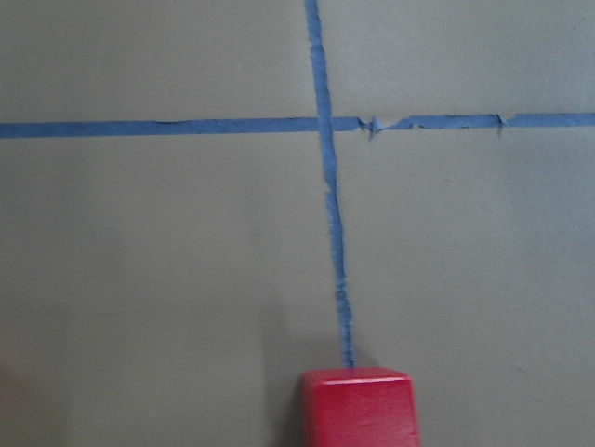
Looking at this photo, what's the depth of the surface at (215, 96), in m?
0.289 m.

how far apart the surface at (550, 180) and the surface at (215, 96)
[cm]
About 23.8 cm, straight-line.

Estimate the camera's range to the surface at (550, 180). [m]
Estimated at 0.301 m.

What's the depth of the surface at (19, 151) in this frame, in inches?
I'd say 10.5 in.

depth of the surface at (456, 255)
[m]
About 0.282 m from the camera.

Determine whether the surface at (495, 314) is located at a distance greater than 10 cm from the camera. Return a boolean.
True

